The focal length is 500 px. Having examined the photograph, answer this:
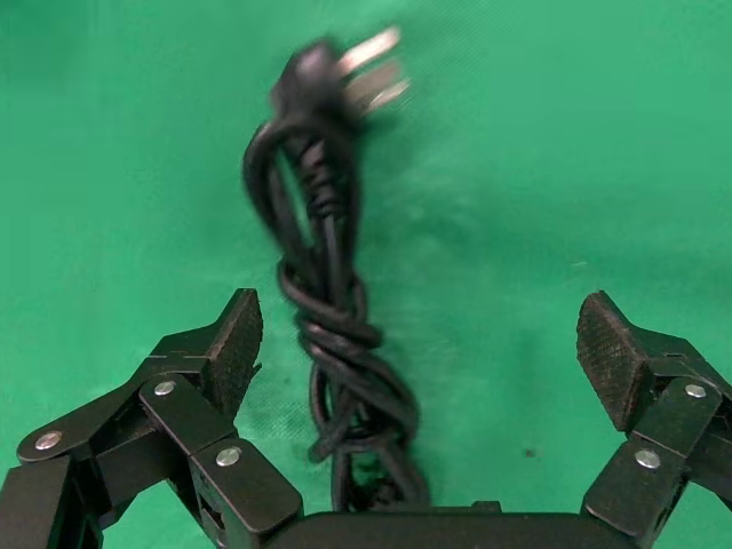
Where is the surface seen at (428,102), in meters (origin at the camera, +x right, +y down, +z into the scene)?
(0.024, -0.065, 0.188)

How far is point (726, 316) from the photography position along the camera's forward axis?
0.598 ft

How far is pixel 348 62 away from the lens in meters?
0.18

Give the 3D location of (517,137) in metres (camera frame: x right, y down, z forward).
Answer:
(0.057, -0.052, 0.186)

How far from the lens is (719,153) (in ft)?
0.58

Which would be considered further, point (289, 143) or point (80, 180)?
point (80, 180)

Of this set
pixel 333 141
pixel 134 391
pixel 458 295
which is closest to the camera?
pixel 134 391

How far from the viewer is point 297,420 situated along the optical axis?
204 mm

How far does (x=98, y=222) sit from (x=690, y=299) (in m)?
0.23

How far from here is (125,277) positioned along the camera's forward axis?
207 mm

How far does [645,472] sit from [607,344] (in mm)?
58

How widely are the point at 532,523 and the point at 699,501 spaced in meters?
0.17

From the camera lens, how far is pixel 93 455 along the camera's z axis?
0.10 m

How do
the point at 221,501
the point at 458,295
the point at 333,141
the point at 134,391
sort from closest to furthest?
the point at 221,501, the point at 134,391, the point at 333,141, the point at 458,295

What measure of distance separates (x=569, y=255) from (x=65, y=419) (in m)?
0.17

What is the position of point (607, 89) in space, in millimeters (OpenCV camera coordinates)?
(90, -69, 180)

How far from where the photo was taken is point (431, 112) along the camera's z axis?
0.617 feet

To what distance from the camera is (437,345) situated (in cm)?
19.6

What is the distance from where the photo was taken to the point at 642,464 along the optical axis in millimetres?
80

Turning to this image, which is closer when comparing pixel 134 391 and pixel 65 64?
pixel 134 391

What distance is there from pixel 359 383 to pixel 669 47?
166mm

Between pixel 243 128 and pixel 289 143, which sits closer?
pixel 289 143

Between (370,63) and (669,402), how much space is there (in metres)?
0.15
